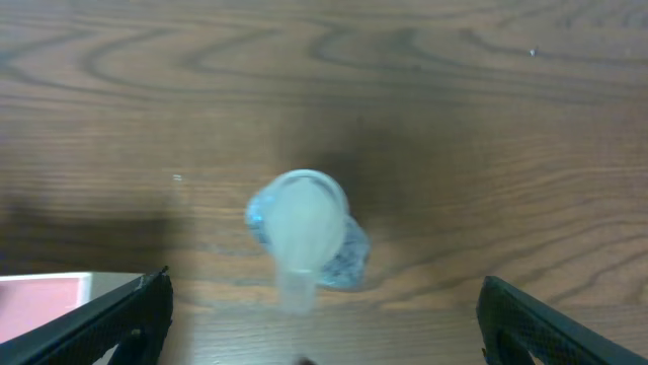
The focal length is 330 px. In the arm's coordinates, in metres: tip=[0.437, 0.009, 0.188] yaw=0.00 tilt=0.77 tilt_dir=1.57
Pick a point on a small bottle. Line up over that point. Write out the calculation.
Small bottle: at (302, 224)
Spot straight below the gripper: (322, 299)
Error right in the image ~ -0.008 m
Error up in the image ~ 0.030 m
Image right, in the arm's axes = (cos(yaw), sin(yaw)) = (cos(0.00), sin(0.00)) = (1.000, 0.000)
Image up, in the arm's axes = (-sin(yaw), cos(yaw)) = (0.000, 1.000)
Move = error right * image right + error up * image up = -0.008 * (1.000, 0.000) + 0.030 * (0.000, 1.000) = (-0.008, 0.030) m
New position = tip + move = (0.437, 0.009) + (-0.008, 0.030) = (0.429, 0.039) m
Distance to move = sqrt((-0.008)**2 + 0.030**2) = 0.031 m
Lined up before moving (within 0.02 m)? 0.031 >= 0.02, so no
